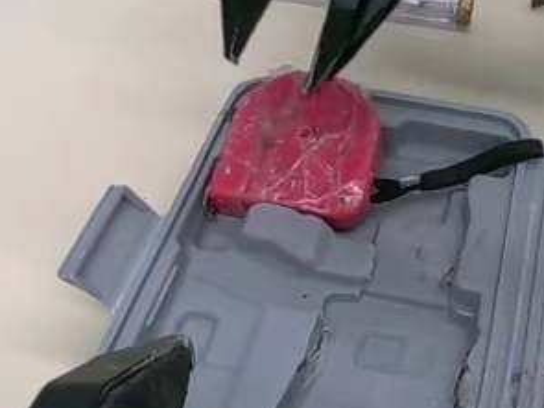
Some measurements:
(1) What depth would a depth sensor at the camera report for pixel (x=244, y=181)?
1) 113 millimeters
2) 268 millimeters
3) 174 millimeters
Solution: 2)
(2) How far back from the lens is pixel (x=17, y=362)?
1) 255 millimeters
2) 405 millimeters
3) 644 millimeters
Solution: 1)
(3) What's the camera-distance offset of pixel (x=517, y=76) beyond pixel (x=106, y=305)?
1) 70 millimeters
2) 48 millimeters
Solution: 1)
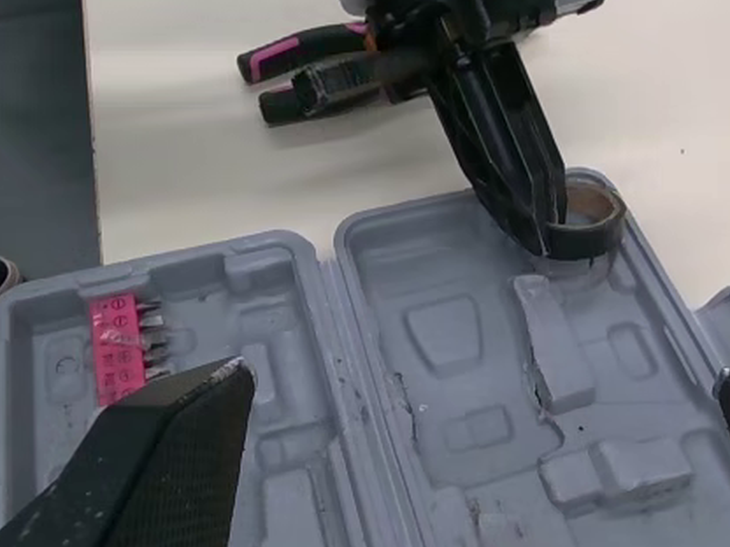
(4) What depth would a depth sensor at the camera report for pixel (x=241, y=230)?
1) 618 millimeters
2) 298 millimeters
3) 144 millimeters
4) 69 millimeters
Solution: 2)
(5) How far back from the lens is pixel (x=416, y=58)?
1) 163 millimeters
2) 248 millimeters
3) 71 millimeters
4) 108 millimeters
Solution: 2)
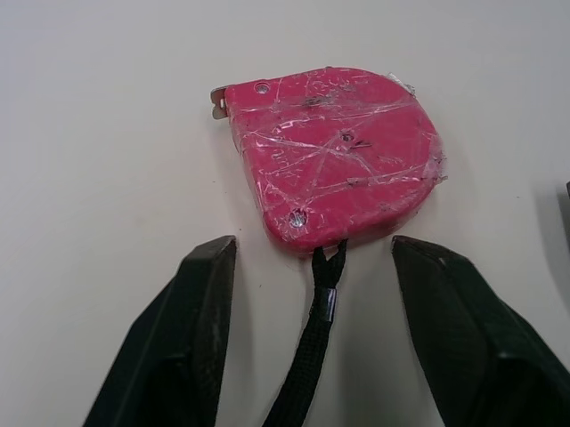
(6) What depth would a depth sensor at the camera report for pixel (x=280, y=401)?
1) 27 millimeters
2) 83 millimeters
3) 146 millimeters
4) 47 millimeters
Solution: 2)
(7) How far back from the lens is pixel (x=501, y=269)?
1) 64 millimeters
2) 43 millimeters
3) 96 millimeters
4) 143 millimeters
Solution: 3)
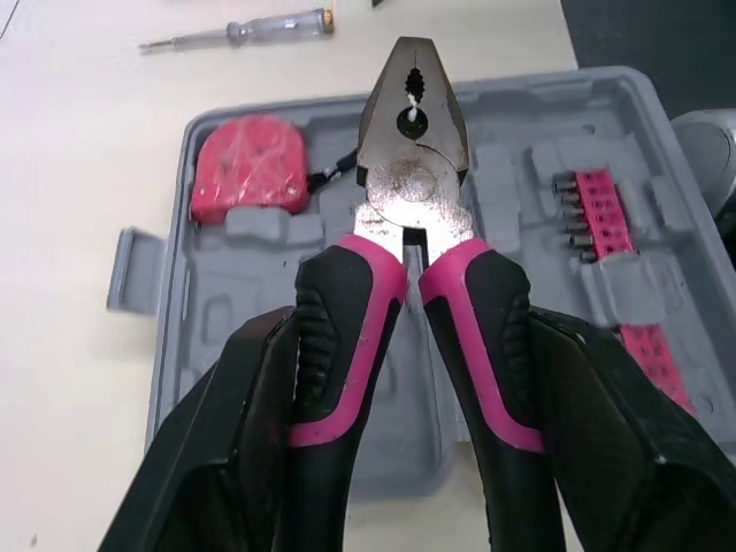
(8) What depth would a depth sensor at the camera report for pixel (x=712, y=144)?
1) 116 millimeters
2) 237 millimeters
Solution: 2)
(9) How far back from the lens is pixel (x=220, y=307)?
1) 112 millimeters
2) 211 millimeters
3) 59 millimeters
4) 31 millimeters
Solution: 2)
